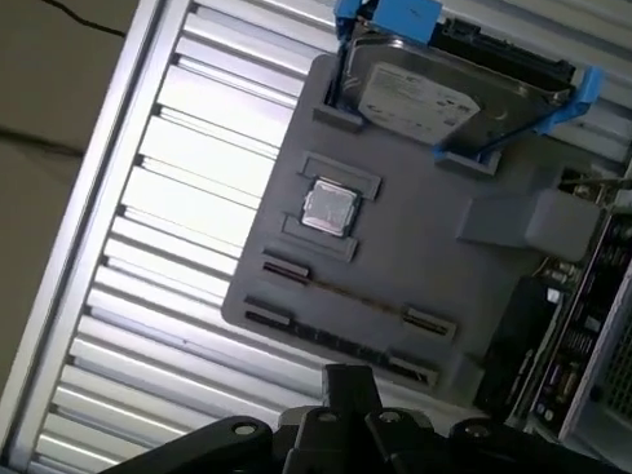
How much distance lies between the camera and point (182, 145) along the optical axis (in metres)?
0.37

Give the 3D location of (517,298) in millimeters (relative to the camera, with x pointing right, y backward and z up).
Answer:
(133, -337, -41)

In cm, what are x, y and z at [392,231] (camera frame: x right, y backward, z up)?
(5.5, -36.9, 0.4)

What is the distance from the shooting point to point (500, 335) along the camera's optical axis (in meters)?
0.34

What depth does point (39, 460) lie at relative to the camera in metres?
0.38

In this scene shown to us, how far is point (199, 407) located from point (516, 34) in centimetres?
36.2

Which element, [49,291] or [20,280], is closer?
[49,291]

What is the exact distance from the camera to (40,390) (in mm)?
377

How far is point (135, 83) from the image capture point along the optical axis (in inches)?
14.71

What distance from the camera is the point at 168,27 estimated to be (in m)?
0.37

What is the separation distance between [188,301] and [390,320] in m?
0.15

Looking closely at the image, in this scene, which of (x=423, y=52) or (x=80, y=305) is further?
(x=80, y=305)

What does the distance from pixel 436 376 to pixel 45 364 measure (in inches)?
11.28

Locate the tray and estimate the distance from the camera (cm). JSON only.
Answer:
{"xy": [414, 251], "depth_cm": 36.9}

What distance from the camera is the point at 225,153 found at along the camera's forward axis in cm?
37.4

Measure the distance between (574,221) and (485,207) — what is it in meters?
0.11

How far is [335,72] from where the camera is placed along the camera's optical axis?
29.5cm

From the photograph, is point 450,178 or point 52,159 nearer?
point 450,178
